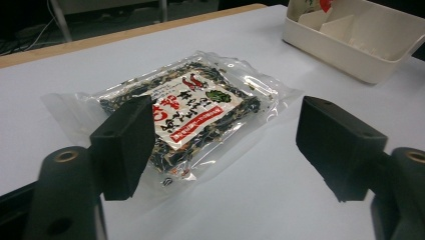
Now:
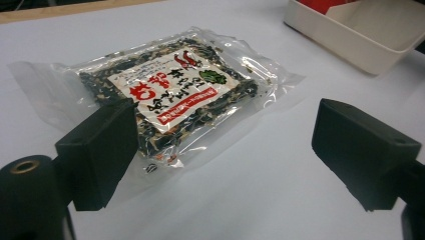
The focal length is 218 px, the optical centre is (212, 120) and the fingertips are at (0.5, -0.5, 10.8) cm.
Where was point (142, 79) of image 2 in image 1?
[155, 102]
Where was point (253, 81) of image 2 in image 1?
[255, 98]
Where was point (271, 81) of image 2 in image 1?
[272, 97]
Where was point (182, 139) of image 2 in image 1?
[193, 154]
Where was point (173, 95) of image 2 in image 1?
[183, 115]
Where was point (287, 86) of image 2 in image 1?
[287, 100]
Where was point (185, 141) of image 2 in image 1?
[196, 156]
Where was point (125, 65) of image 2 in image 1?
[139, 90]
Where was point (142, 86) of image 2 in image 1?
[155, 108]
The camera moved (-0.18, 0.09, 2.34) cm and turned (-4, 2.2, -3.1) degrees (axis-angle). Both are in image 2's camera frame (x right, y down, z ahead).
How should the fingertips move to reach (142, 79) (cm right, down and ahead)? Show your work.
In image 1: (155, 102)
Lens distortion: small
Corrected for the turn = (155, 102) rotated by (4, -2.2, 3.1) degrees = (147, 83)
Shift in x = 147 - 142 = 5 px, too small to triangulate
Depth by eye ≈ 24.6 cm
Right of the camera = (x - centre x) · depth / focal length = (142 - 212) · 24.6 / 218 = -7.9 cm
Down from the camera = (y - centre y) · depth / focal length = (79 - 120) · 24.6 / 218 = -4.6 cm
Offset = (right, down, depth) - fingertips = (-7.9, -4.6, 24.6) - (0.5, -0.5, 10.8) = (-8.4, -4.1, 13.8) cm
Would the fingertips close on that exact spot? no
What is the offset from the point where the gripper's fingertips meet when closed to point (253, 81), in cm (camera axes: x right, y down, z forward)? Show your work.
In image 1: (255, 98)
Lens distortion: small
Corrected for the turn = (255, 98) rotated by (4, -2.2, 3.1) degrees = (248, 85)
Shift in x = 248 - 253 = -5 px, too small to triangulate
Depth by eye ≈ 27.8 cm
Right of the camera = (x - centre x) · depth / focal length = (253 - 212) · 27.8 / 218 = 5.2 cm
Down from the camera = (y - centre y) · depth / focal length = (81 - 120) · 27.8 / 218 = -5.0 cm
Offset = (right, down, depth) - fingertips = (5.2, -5.0, 27.8) - (0.5, -0.5, 10.8) = (4.7, -4.5, 17.0) cm
Would the fingertips close on that exact spot? no
